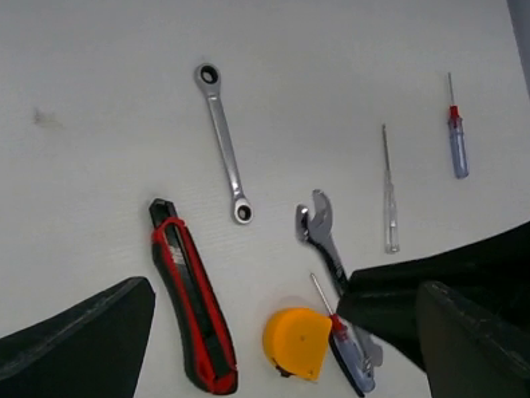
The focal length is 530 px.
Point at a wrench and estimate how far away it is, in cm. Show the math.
Position in the image: (206, 74)
Opposite edges: (204, 65), (247, 223)
Span in pixels = √((247 − 204)² + (223 − 65)²) = 164 px
Physical span ≈ 13.7 cm
Depth = focal length × physical span / span in pixels = 530 × 13.7 / 164 = 44.3 cm
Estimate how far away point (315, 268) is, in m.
0.481
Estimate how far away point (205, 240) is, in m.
0.423
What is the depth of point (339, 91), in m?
0.520
